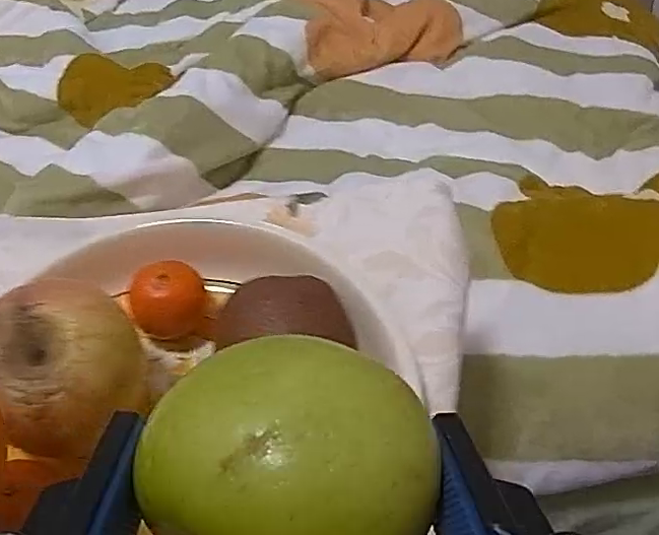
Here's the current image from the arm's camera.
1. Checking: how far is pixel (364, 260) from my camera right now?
That's 30.8cm.
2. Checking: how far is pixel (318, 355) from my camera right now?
That's 9.9cm.
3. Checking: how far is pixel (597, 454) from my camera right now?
That's 39.4cm.
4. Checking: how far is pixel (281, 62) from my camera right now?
That's 71.0cm.
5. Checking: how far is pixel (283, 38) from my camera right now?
That's 72.2cm.
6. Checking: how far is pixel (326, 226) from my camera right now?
That's 32.8cm.
